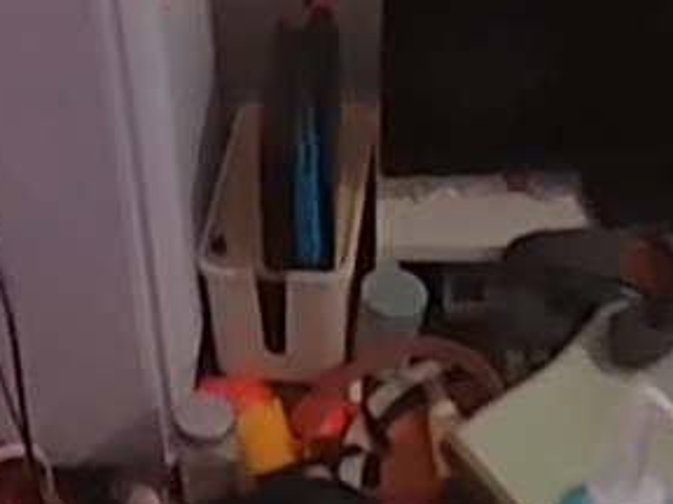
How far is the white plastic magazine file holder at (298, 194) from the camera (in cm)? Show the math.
Opposite edges: (315, 6), (260, 379)
True size ≈ 29.3 cm
Size in the image = √((315 − 260)² + (379 − 6)²) = 377 px
Focal length ≈ 1400 px
Depth = focal length × true size / size in the image = 1400 × 29.3 / 377 = 108.8 cm
